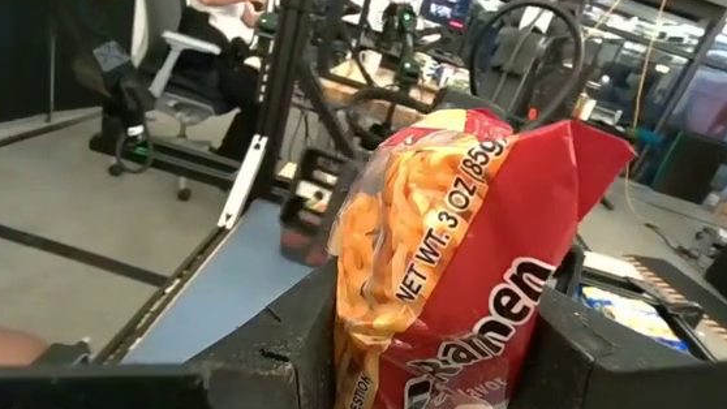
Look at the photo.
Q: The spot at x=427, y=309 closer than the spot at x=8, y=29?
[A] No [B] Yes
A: B
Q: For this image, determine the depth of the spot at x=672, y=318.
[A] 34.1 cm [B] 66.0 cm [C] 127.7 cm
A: B
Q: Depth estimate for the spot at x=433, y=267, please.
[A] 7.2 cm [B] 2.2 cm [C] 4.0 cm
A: A
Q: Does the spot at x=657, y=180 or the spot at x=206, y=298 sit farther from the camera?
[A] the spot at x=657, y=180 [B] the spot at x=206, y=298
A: A
